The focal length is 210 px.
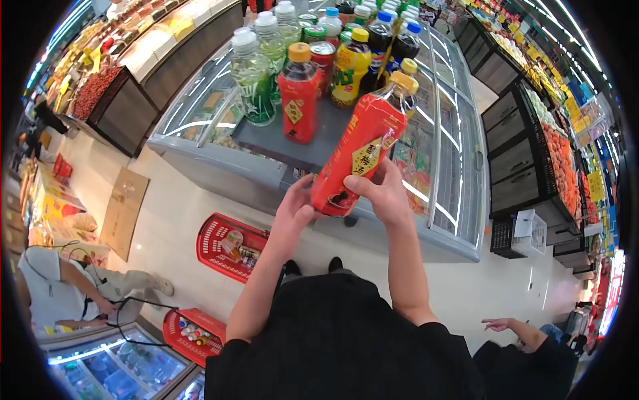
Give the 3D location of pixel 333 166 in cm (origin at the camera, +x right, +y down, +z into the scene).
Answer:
(1.9, -4.9, 26.7)

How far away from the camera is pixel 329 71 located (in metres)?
0.382

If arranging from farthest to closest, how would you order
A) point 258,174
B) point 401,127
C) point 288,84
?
1. point 258,174
2. point 288,84
3. point 401,127

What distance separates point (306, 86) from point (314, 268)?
1251 millimetres

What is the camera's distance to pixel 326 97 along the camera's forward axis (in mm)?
442

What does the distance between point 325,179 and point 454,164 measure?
1252mm

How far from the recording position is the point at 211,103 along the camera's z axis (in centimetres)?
96.8

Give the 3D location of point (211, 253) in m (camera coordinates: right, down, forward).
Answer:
(-0.690, 0.322, 1.161)

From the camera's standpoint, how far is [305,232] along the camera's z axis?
1428 millimetres

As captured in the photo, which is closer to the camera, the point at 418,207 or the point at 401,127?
the point at 401,127

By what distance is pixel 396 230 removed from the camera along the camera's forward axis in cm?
29.8

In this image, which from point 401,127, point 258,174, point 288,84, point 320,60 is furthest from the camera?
point 258,174

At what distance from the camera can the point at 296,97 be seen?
0.286 metres

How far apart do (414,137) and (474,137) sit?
593 mm

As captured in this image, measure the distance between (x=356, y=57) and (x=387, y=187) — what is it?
249 mm

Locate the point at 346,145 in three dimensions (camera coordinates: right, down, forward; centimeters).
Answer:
(3.5, -7.5, 25.4)

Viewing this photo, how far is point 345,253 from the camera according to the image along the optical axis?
1410 millimetres

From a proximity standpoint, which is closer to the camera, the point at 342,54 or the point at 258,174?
the point at 342,54

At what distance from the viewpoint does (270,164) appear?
681mm

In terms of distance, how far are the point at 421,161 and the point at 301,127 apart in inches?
54.04

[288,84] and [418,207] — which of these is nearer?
[288,84]

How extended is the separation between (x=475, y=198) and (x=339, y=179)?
979mm

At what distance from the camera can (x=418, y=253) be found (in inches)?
12.37
